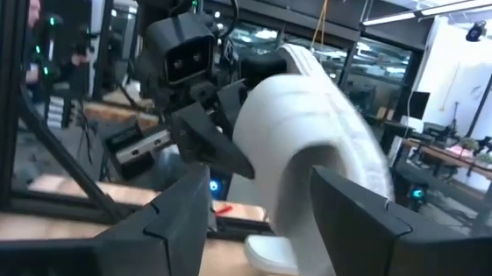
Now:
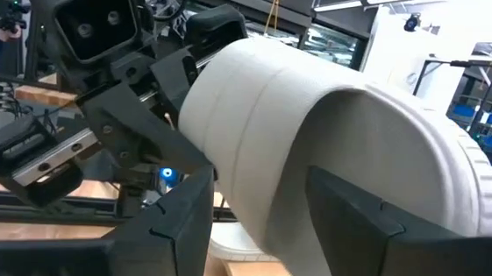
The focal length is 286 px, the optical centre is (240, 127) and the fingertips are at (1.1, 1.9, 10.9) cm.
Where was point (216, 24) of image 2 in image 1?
[265, 66]
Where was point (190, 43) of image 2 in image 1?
[244, 77]
